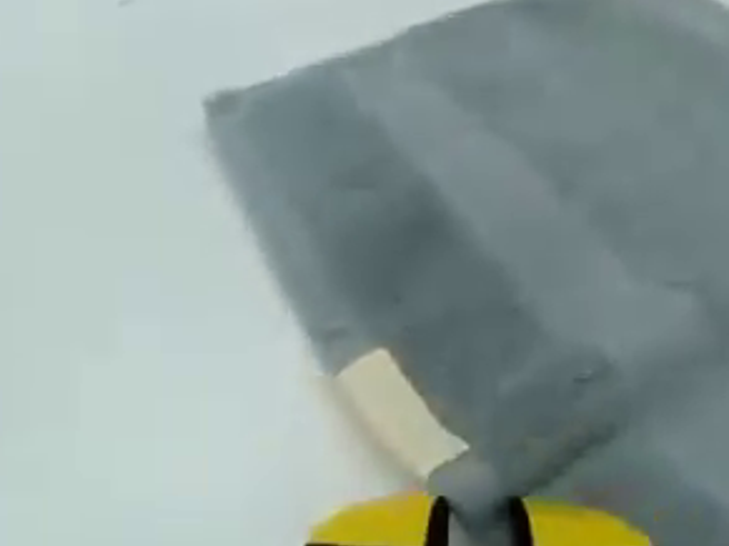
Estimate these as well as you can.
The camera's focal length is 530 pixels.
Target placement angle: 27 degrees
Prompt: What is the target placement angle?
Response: 27 degrees

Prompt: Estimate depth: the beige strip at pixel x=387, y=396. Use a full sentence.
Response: The beige strip at pixel x=387, y=396 sits 14.9 centimetres from the camera.

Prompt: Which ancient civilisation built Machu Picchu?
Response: Machu Picchu was built by the Inca.

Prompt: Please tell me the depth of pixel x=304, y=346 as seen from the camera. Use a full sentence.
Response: The picture puts pixel x=304, y=346 at a depth of 16.5 centimetres.

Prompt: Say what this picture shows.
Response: A grey cloth-like item with a pale patch at its edge lies on a white surface, just above a gripper.

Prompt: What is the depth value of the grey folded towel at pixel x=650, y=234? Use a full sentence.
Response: From the viewpoint of this photo, the grey folded towel at pixel x=650, y=234 is 17.9 centimetres away.

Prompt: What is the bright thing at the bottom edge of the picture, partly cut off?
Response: A yellow piece, probably part of the gripper

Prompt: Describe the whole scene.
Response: A soft-looking grey item, apparently folded fabric, lies on a plain white surface and fills much of the right side. A cream-coloured patch shows at its lower edge, near dark gripper fingers and a yellow part at the bottom. The image is rather blurry.

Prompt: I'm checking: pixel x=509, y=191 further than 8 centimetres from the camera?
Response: yes

